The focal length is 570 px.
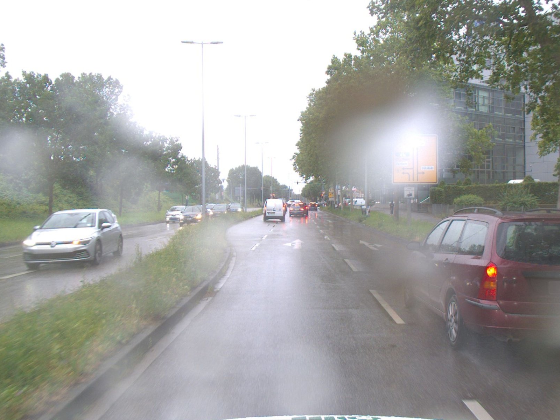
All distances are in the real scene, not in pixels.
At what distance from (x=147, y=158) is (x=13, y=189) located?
11.3 meters

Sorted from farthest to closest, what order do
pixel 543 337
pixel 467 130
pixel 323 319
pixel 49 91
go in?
pixel 49 91 → pixel 467 130 → pixel 323 319 → pixel 543 337

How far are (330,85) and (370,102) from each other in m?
2.97

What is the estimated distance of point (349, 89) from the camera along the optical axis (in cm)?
3538

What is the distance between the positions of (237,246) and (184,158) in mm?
48951

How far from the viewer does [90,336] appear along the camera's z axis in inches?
209

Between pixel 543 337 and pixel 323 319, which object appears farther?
pixel 323 319

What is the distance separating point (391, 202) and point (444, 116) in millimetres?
6912

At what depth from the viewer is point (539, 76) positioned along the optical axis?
16571mm

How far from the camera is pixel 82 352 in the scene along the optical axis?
5.03 m

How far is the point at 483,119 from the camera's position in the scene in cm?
3045

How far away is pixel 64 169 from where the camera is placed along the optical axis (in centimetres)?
3855

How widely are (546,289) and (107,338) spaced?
407cm

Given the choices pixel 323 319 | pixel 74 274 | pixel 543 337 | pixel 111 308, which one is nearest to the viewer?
pixel 543 337

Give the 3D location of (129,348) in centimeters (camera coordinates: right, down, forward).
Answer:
(-150, 132, 574)

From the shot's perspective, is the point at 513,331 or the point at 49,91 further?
the point at 49,91

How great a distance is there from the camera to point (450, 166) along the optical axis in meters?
38.7

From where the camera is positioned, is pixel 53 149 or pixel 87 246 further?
pixel 53 149

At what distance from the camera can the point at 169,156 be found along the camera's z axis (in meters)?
67.1

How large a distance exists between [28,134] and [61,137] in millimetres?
5483

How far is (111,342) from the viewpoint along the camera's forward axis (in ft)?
17.8

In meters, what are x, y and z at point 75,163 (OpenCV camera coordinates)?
(-13.48, -2.94, 37.93)

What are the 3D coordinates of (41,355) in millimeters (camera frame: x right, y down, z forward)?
(-1956, 1138, 4753)
